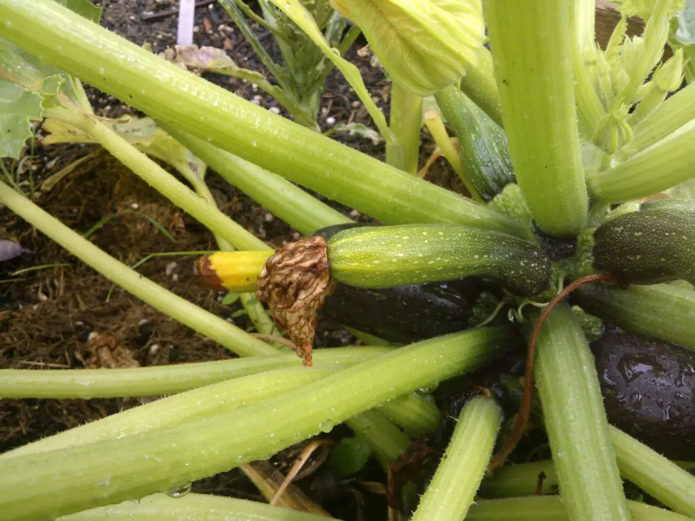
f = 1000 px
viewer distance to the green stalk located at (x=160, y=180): 710 millimetres.
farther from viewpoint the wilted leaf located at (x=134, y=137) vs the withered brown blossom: The wilted leaf.
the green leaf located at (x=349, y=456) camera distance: 678 millimetres.
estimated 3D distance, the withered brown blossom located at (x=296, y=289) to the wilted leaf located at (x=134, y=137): 290 millimetres.
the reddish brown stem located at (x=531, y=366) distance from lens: 586 millimetres.
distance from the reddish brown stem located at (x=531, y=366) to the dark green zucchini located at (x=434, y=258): 93 millimetres.
